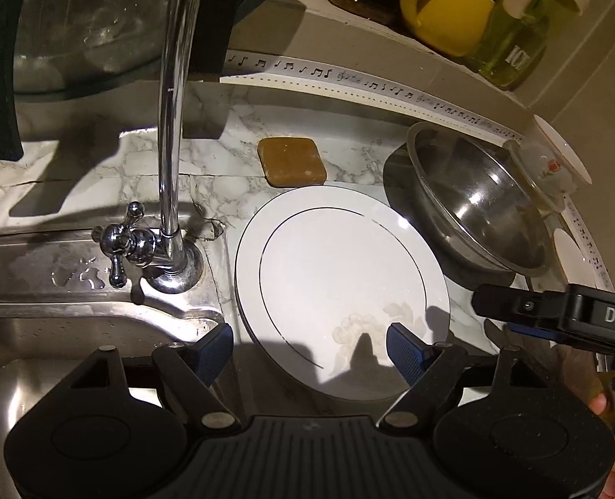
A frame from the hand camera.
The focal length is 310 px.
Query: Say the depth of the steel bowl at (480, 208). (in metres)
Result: 0.311
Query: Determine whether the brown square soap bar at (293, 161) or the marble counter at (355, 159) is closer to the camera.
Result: brown square soap bar
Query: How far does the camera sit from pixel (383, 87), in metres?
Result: 0.260
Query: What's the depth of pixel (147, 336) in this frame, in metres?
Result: 0.178
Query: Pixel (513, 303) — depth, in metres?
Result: 0.137
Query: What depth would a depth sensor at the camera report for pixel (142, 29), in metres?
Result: 0.144
